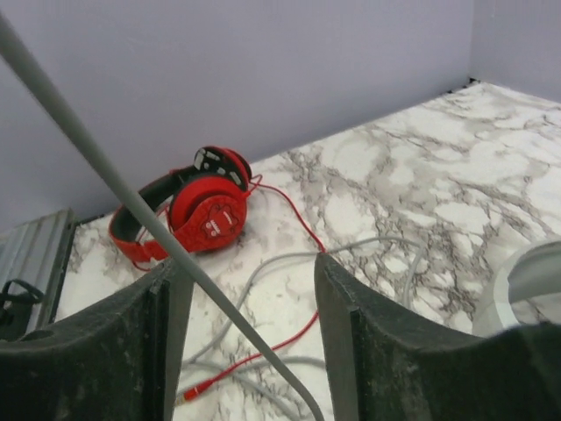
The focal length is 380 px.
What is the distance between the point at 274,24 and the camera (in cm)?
56.1

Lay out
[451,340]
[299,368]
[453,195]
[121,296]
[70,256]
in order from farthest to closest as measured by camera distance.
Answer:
[70,256]
[453,195]
[299,368]
[121,296]
[451,340]

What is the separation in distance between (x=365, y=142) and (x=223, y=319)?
35.1cm

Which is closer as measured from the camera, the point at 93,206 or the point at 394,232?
the point at 394,232

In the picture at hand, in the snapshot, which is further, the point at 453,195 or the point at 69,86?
the point at 69,86

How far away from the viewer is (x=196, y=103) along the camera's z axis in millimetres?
583

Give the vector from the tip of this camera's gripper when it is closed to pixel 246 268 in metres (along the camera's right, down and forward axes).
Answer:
(-0.026, 0.044, 0.266)

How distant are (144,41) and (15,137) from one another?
0.767 ft

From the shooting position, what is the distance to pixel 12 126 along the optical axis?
0.52 m

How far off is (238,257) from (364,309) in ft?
1.16

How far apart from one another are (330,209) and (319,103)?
25.4 centimetres

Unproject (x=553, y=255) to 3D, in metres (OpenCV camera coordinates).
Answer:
(0.194, 0.032, 0.276)

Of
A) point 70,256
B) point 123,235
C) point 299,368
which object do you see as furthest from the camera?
point 70,256

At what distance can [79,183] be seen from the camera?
23.47 inches

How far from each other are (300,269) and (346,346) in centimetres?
30.7

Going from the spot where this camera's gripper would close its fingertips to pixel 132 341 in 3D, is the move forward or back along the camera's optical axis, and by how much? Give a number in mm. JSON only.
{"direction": "back", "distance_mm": 64}

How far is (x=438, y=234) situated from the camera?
1.295 ft

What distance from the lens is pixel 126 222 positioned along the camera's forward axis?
1.637 feet

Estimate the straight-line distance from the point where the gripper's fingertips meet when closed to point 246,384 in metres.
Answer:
0.20

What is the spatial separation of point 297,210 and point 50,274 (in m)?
0.33

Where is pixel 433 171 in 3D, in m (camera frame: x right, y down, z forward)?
(0.191, -0.049, 0.483)

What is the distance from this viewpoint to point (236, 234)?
43.1 centimetres

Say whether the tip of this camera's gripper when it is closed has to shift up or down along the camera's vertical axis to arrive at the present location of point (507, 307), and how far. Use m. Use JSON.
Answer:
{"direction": "down", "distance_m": 0.039}

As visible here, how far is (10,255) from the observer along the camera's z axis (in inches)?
21.15

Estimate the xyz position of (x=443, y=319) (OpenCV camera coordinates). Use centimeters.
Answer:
(13.4, 9.0, 31.7)

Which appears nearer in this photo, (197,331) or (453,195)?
(197,331)

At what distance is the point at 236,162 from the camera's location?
0.47 metres
